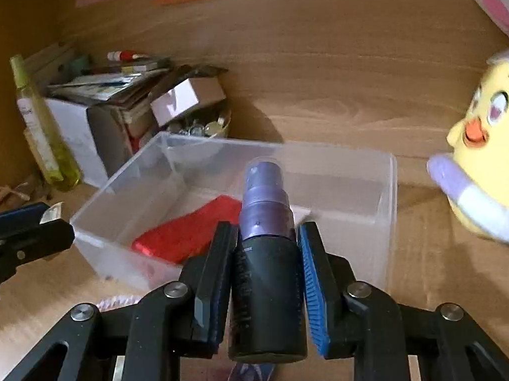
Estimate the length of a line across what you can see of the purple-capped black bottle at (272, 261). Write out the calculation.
Real size ≈ 2.3 cm
Opposite edges: (234, 261), (301, 261)
Size in the image = 301 - 234 = 67 px
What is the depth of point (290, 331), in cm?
8.1
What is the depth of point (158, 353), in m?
0.06
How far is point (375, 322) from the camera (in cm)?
6.4
